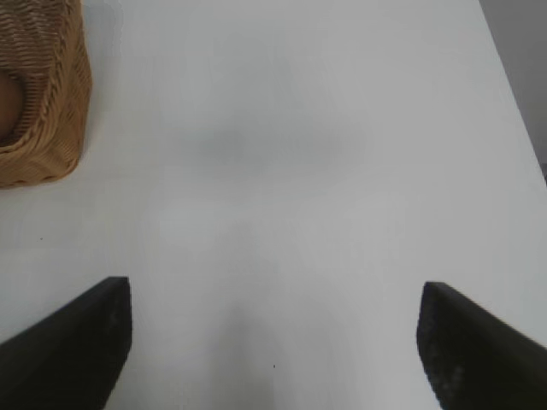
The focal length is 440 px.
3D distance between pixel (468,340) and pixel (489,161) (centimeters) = 34
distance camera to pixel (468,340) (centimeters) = 10
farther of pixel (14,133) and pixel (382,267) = pixel (14,133)
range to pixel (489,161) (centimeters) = 39
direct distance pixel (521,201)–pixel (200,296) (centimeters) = 28
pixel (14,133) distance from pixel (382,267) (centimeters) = 37
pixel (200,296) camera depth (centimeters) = 35
